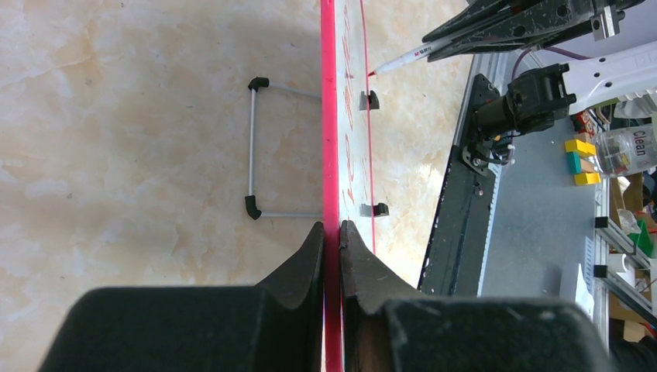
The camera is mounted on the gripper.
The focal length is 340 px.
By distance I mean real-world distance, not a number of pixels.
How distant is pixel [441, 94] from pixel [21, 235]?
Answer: Around 56.3 centimetres.
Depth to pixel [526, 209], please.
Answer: 65.1 centimetres, roughly.
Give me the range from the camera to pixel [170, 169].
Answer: The depth is 31.5 centimetres.
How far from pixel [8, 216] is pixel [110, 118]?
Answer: approx 10.5 centimetres
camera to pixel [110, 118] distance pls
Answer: Its depth is about 29.5 centimetres.
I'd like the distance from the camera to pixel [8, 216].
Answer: Maybe 24.8 centimetres.
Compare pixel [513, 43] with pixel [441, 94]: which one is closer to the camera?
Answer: Pixel [513, 43], it seems.
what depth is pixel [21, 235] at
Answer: 25.0 centimetres, roughly.
